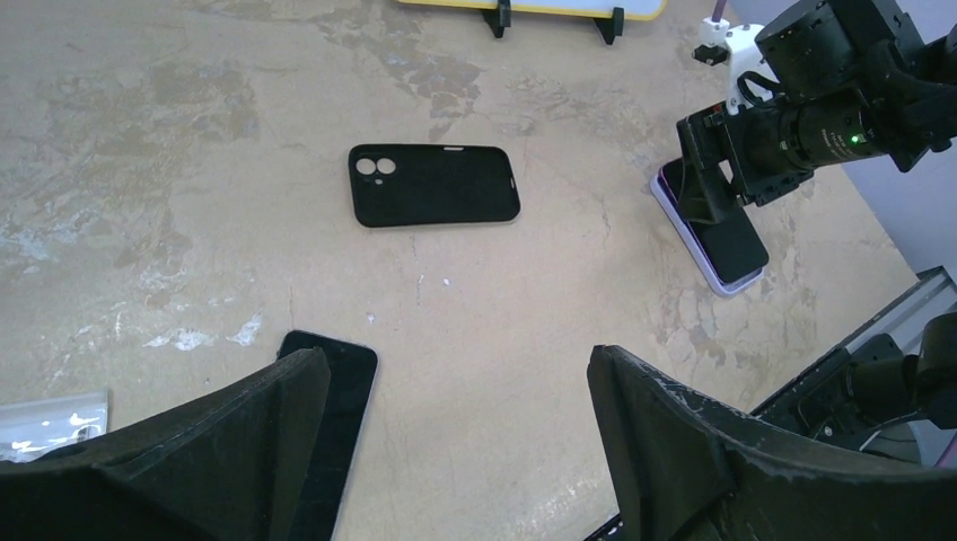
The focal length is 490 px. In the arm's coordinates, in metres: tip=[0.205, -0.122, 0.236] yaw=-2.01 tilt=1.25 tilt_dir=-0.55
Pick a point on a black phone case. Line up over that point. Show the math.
Black phone case: pixel (449, 183)
Going straight down, the gripper lands at: (367, 428)
Gap right in the image ≈ 0.053 m
Gap up in the image ≈ 0.215 m
Image right, in the arm's axes = (cos(yaw), sin(yaw)) = (cos(-2.01), sin(-2.01)) = (-0.425, -0.905)
Image up, in the arm's axes = (-sin(yaw), cos(yaw)) = (0.905, -0.425)
Move = gap right × image right + gap up × image up = 0.053 × (-0.425, -0.905) + 0.215 × (0.905, -0.425) = (0.172, -0.139) m
Goal = tip + move = (0.205, -0.122) + (0.172, -0.139) = (0.377, -0.261) m
Length of the move = √(0.172² + (-0.139)²) = 0.221 m
Lined up already (within 0.02 m)? 0.221 ≥ 0.02, so no
